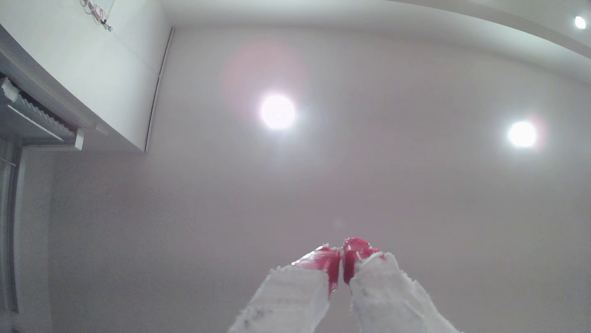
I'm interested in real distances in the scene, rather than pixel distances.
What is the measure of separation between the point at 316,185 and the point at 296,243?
8.74 inches

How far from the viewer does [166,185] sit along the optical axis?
1.378 m

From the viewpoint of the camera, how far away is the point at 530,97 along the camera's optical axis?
1440 mm

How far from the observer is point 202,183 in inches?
54.32

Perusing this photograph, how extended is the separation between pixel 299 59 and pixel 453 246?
0.945 meters

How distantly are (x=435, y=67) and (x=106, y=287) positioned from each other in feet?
5.465

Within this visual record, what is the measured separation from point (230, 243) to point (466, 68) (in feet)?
3.921

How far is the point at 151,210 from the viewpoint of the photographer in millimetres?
1366

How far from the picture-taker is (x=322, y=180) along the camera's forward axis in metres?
1.383

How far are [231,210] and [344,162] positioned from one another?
44.9cm

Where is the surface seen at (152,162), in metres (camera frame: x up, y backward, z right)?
(0.046, -1.388, -0.622)

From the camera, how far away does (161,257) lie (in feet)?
4.408

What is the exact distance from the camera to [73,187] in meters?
1.377

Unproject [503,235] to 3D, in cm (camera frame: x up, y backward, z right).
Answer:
(-25.3, -136.3, 79.6)

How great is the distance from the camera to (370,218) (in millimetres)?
1367

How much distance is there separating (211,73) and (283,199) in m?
0.582

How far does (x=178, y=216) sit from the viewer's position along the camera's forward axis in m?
1.364

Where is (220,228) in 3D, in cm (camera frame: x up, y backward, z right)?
(-20.0, -135.9, -33.0)
